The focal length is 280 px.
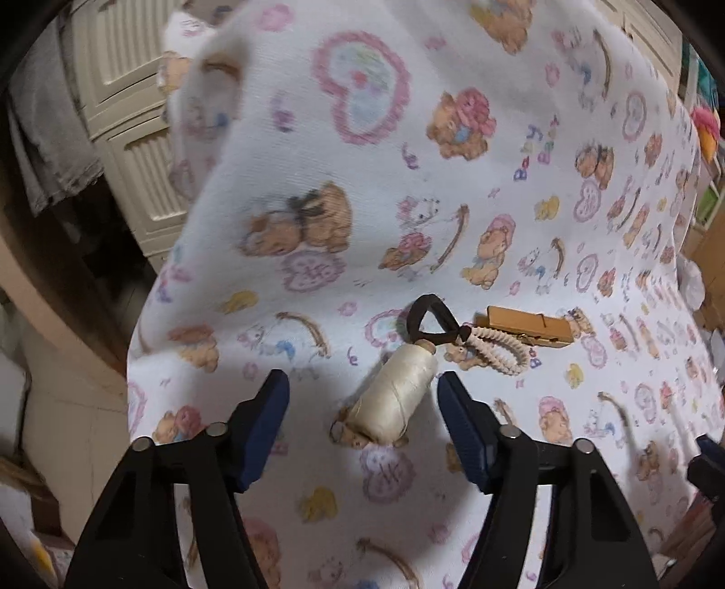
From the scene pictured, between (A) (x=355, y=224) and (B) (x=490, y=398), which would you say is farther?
(B) (x=490, y=398)

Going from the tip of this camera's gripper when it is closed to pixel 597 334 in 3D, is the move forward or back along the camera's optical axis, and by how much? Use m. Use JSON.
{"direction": "forward", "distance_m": 0.025}

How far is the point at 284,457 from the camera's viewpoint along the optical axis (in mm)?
111

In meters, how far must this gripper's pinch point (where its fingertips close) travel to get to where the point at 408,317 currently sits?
0.038

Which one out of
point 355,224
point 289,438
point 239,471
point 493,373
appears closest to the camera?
point 239,471

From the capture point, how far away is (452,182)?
0.099 m

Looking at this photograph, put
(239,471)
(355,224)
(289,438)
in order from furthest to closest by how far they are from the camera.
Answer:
(289,438), (355,224), (239,471)

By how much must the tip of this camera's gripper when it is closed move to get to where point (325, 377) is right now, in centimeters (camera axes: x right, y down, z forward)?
(-1.8, 0.3, 0.7)

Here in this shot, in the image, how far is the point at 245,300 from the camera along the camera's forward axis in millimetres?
108

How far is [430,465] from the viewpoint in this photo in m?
0.111

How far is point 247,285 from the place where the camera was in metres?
0.100

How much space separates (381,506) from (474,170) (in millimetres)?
148

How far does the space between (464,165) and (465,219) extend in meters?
0.028

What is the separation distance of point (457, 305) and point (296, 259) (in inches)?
3.95

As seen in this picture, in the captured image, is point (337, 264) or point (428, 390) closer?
point (337, 264)

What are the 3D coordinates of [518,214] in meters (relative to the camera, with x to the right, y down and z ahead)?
(0.082, -0.045, 0.123)

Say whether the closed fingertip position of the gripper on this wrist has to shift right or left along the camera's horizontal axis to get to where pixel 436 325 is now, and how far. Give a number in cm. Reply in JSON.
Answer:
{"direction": "right", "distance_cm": 4.3}

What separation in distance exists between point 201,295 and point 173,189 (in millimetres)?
356

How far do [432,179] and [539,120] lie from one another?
0.063 m

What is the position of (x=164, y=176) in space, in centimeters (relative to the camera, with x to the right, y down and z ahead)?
(-28.6, -18.3, 30.1)

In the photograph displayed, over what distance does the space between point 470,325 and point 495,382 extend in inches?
1.47

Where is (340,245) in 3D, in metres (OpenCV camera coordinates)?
(-0.007, -0.020, 0.099)

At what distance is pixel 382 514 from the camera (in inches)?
3.78

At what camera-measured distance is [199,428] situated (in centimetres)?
11.4

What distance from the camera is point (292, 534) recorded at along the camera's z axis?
0.088m

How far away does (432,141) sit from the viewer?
0.083m

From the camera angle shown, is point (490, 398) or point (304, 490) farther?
point (490, 398)
